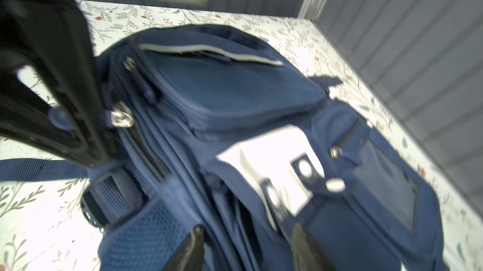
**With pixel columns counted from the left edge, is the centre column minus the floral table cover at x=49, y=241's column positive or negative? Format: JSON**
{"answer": "positive"}

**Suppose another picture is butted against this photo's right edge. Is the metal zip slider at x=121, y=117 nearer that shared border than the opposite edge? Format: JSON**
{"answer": "no"}

